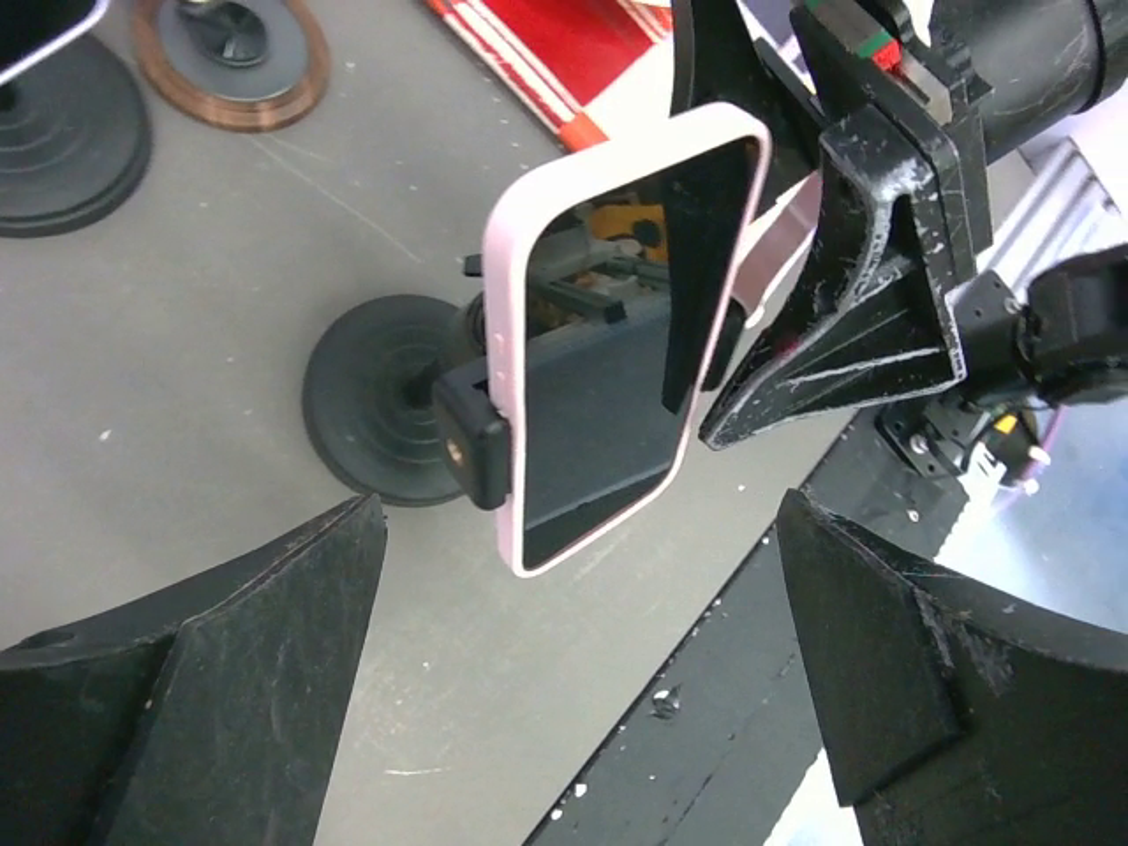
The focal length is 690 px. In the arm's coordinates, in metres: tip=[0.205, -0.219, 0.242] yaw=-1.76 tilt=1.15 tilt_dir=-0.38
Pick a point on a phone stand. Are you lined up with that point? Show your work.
Phone stand: pixel (240, 66)
Going straight down, the gripper lands at: (502, 534)
Gap right in the image ≈ -0.107 m
Gap up in the image ≈ 0.245 m
Image right, in the arm's axes = (cos(yaw), sin(yaw)) = (cos(-1.76), sin(-1.76)) = (-0.188, -0.982)
Image up, in the arm's axes = (-sin(yaw), cos(yaw)) = (0.982, -0.188)
Move = gap right × image right + gap up × image up = -0.107 × (-0.188, -0.982) + 0.245 × (0.982, -0.188) = (0.261, 0.059) m
New position = tip + move = (0.205, -0.219) + (0.261, 0.059) = (0.466, -0.160) m
Distance to move = √(0.261² + 0.059²) = 0.268 m
Lined up (within 0.02 m)? 0.268 ≥ 0.02, so no
